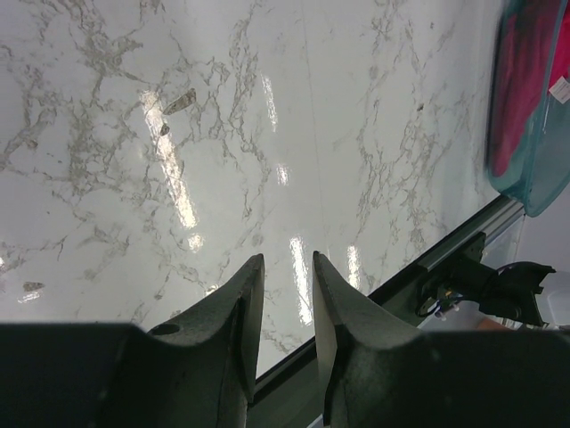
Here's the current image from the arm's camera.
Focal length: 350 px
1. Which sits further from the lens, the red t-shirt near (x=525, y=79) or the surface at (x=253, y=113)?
red t-shirt near (x=525, y=79)
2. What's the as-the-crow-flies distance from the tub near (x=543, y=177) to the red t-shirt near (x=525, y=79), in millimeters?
252
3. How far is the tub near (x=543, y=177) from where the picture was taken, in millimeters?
616
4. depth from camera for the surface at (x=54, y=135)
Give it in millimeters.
196
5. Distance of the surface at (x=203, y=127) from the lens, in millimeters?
249
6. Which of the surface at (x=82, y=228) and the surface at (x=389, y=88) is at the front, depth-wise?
surface at (x=82, y=228)
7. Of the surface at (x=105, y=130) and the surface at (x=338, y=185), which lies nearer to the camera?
surface at (x=105, y=130)
